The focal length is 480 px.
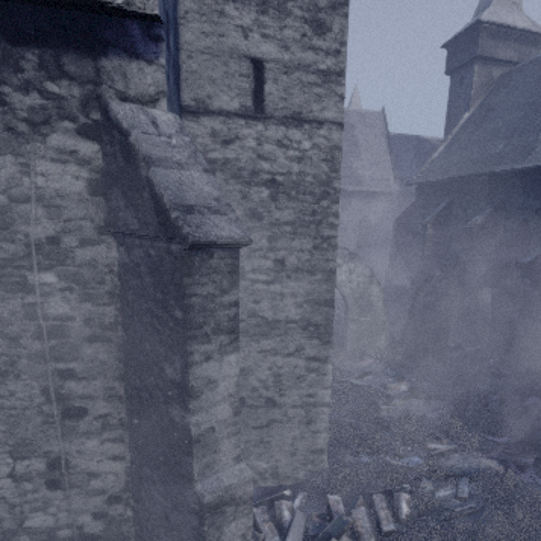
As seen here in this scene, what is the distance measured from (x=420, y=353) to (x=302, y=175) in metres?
10.5

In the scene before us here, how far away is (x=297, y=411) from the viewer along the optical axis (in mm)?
8798

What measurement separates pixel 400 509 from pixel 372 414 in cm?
410

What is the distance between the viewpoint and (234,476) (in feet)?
16.5

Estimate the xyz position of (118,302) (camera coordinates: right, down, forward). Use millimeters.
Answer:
(-1694, 410, 5900)

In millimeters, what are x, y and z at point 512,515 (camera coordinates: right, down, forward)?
(4048, 4098, 7124)

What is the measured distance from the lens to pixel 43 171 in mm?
5699

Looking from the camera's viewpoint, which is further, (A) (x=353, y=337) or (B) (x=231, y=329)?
(A) (x=353, y=337)

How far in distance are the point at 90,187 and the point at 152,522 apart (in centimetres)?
393

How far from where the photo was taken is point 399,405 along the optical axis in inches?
505

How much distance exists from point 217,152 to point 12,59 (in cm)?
311

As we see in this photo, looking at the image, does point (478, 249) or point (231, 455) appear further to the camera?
point (478, 249)

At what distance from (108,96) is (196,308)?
8.24 ft

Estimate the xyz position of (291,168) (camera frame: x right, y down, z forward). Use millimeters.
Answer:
(402, -1601, 8307)

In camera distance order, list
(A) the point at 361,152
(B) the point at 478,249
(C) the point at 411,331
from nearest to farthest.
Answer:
(C) the point at 411,331 < (B) the point at 478,249 < (A) the point at 361,152

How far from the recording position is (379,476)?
28.3ft

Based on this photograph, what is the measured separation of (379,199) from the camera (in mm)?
36104

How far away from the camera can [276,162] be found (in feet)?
27.1

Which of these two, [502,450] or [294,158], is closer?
[294,158]

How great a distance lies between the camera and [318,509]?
7.64 metres

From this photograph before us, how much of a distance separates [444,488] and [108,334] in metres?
6.61

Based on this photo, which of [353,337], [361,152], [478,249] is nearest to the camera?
[353,337]

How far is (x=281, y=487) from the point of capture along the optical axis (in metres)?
8.87
